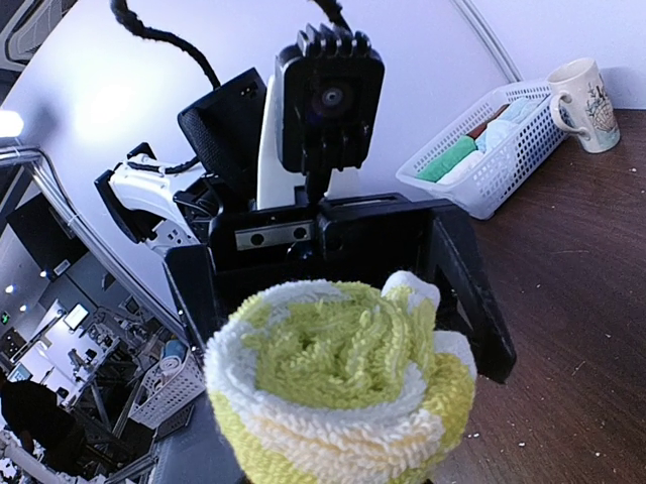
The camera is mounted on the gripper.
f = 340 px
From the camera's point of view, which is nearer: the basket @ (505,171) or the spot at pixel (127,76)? The basket @ (505,171).
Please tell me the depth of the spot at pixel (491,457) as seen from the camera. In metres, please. 0.078 m.
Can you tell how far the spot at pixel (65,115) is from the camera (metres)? 0.577 m.
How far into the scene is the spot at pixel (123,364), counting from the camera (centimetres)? 245.5 cm.
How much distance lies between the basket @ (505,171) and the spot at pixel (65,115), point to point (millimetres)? 899 mm.
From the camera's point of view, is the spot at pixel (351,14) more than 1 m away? No.
